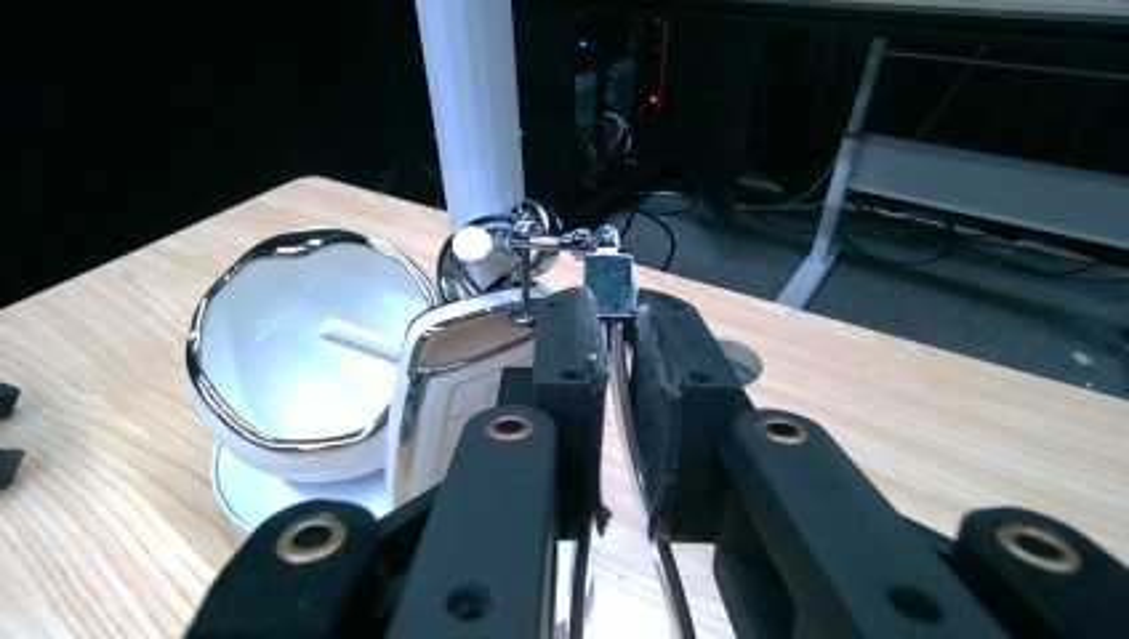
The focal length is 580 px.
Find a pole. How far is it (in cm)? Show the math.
Pixel: (475, 107)
Edge pixels: (432, 114), (517, 108)
Span in pixels = sqrt((517 - 432)**2 + (114 - 108)**2) = 85 px
Real span ~ 2.0 cm
Depth = focal length * real span / span in pixels = 580 * 2.0 / 85 = 13.6 cm
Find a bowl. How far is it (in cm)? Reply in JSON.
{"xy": [286, 347], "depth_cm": 33.2}
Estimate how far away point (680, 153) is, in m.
1.957
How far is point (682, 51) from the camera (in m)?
1.775
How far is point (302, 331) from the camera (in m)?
0.336
